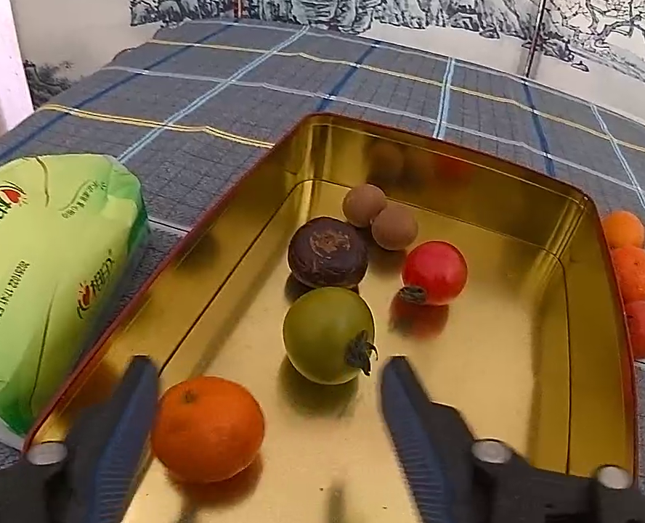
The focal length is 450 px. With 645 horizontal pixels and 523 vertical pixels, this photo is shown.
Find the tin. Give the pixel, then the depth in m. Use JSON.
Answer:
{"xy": [550, 338], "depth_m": 0.206}

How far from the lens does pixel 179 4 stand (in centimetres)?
63.0

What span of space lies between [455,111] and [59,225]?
360mm

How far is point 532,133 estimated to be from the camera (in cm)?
38.7

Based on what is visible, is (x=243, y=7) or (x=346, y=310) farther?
(x=243, y=7)

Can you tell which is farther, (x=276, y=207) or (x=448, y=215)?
(x=448, y=215)

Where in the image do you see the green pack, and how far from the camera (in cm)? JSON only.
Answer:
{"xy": [11, 278], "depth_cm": 12.9}

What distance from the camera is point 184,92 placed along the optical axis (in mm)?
378

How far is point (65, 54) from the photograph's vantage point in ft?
2.296

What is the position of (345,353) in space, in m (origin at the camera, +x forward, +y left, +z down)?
(0.157, -0.008, 0.033)

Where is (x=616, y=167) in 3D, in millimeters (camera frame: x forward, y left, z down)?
(370, -296, -90)

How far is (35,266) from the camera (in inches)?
5.36

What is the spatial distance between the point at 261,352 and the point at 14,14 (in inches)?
35.52

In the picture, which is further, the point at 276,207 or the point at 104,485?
the point at 276,207

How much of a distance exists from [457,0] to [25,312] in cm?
69.9

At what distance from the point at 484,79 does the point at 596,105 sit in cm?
18.3

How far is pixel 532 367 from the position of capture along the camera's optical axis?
0.193 metres

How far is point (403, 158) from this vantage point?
24.8 centimetres

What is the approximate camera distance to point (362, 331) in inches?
6.29
